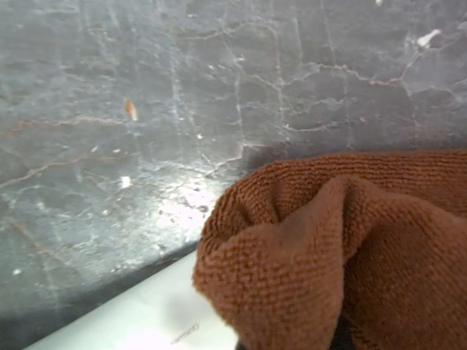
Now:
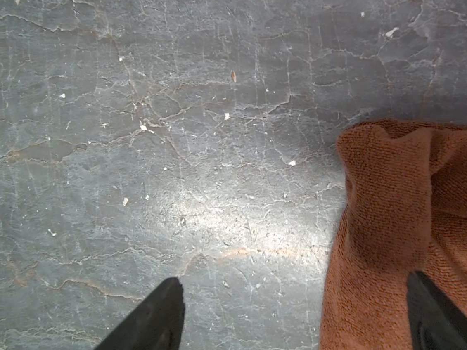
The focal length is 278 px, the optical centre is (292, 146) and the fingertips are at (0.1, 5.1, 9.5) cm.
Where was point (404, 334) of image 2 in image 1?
out of view
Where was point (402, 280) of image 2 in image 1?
out of view
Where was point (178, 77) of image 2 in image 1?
[12, 109]
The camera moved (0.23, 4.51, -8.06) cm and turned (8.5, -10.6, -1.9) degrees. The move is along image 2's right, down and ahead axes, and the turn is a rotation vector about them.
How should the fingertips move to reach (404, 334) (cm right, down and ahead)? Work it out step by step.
Match in image 1: out of view, so can't triangulate
Depth: about 13.2 cm
Right of the camera: about 5.3 cm
Down from the camera: about 8.4 cm
Offset = (right, down, depth) - fingertips = (5.3, 8.4, 13.2) - (0.1, 5.1, 9.5) = (5.2, 3.3, 3.7) cm
Would the fingertips close on that exact spot? no
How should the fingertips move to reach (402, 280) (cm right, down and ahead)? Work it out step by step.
Match in image 1: out of view, so can't triangulate
Depth: about 13.0 cm
Right of the camera: about 5.2 cm
Down from the camera: about 5.9 cm
Offset = (right, down, depth) - fingertips = (5.2, 5.9, 13.0) - (0.1, 5.1, 9.5) = (5.1, 0.8, 3.5) cm
Would the fingertips close on that exact spot? no
